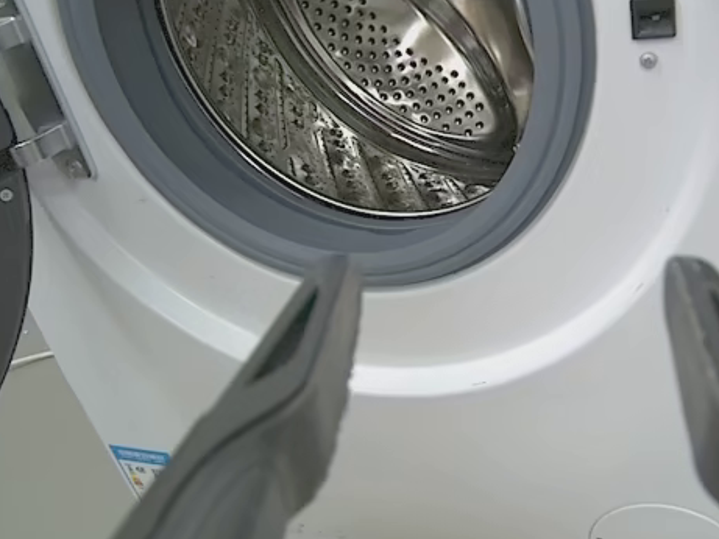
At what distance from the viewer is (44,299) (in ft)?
2.173

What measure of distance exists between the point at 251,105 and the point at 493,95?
0.258 meters

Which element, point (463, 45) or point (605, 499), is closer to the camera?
point (605, 499)

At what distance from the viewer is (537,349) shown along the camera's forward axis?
1.637 ft

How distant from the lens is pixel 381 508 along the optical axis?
2.118 feet

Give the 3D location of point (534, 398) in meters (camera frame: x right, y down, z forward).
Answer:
(0.116, 0.087, 0.512)

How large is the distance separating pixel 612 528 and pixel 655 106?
327mm

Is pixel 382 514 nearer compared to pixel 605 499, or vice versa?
pixel 605 499

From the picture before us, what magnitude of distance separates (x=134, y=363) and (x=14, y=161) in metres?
0.192

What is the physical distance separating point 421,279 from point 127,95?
0.232 m

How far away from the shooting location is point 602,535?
561 mm

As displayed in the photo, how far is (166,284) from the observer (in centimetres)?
61.9

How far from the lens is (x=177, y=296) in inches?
24.33

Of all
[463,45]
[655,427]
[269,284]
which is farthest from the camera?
[463,45]

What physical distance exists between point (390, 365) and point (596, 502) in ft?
0.589

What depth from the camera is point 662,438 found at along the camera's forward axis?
48.6cm

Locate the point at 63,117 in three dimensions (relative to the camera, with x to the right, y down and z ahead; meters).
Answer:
(-0.203, -0.106, 0.570)

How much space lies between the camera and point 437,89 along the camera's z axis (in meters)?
0.845

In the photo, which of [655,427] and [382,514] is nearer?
[655,427]

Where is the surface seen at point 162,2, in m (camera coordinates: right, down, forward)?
(-0.138, -0.190, 0.567)

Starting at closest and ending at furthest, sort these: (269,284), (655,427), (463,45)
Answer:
(655,427) < (269,284) < (463,45)

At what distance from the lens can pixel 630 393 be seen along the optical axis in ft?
1.563

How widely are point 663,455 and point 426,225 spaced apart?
0.224 m
